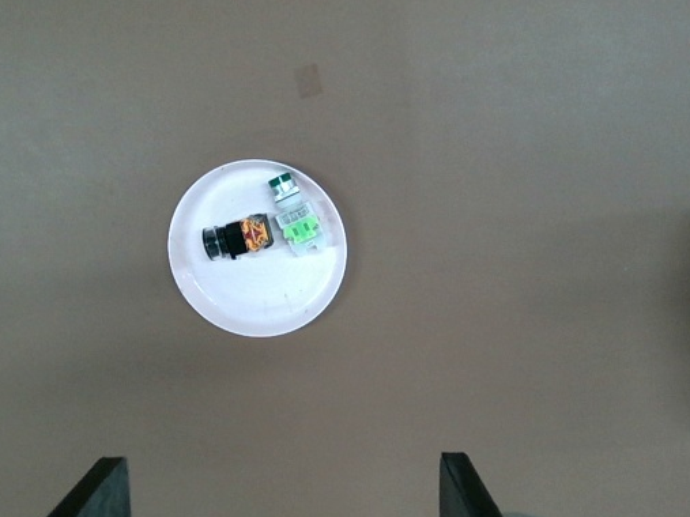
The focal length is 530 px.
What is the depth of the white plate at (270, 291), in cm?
54.5
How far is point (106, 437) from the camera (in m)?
0.61
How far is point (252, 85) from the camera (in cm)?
52.5
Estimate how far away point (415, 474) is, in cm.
60.1
